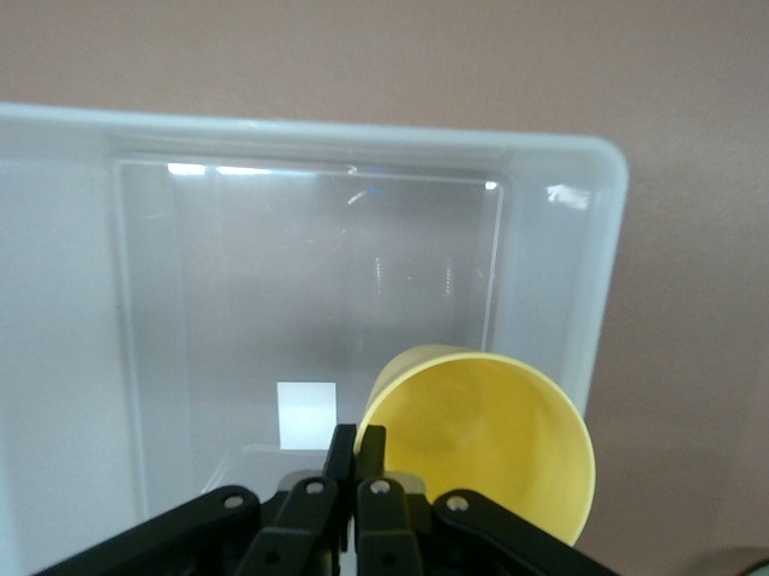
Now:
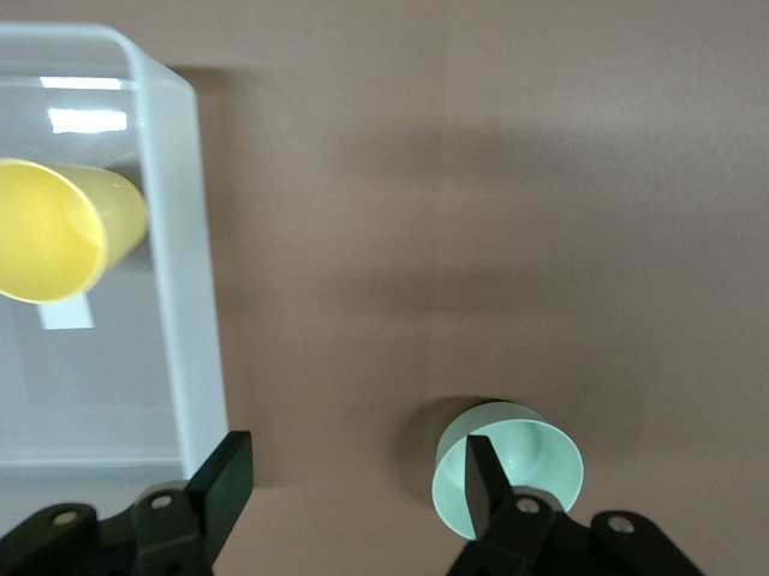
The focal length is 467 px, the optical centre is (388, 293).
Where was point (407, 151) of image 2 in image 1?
[745, 262]
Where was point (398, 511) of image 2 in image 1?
out of view
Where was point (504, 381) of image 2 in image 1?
out of view
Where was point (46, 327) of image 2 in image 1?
[281, 444]
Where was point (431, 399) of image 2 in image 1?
[717, 547]
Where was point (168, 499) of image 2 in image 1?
on the gripper
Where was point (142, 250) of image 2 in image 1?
hidden
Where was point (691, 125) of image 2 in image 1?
out of view
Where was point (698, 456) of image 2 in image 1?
out of view
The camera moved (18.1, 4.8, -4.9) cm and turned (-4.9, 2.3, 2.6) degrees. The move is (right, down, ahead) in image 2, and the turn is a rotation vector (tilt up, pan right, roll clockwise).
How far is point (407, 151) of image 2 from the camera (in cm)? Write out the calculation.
Match in image 1: (745, 262)
Lens distortion: small
With the camera's turn undone = (745, 262) rotated by (4.9, -2.3, -2.6) degrees = (717, 208)
Shift in x = 717 - 407 = 310 px
Pixels from centre = 717 - 388 = 329 px
Depth = (focal length · move right - pixels from centre · move ahead) / shift = (467 · 18.1 - 329 · (-4.9)) / 310 = (8452.7 - (-1612.1)) / 310 = 10064.8 / 310 = 32.5 cm
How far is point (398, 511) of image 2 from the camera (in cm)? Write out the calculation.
Match in image 1: out of view, so can't triangulate
Depth ≈ 42.1 cm
